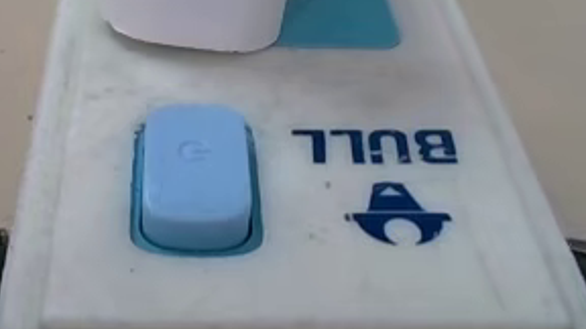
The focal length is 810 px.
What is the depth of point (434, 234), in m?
0.080
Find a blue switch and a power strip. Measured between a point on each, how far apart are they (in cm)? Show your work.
Blue switch: pixel (196, 149), depth: about 8.2 cm
Power strip: pixel (399, 297), depth: about 7.5 cm
Gap in the image plane: about 2.4 cm
Depth gap = 8.2 - 7.5 = 0.7 cm
Straight-line distance = sqrt(gap in the image plane^2 + depth gap^2) = sqrt(2.4^2 + 0.7^2) = 2.5 cm
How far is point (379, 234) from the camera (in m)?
0.080
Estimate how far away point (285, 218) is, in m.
0.081
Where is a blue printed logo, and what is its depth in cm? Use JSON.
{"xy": [395, 202], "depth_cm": 8.2}
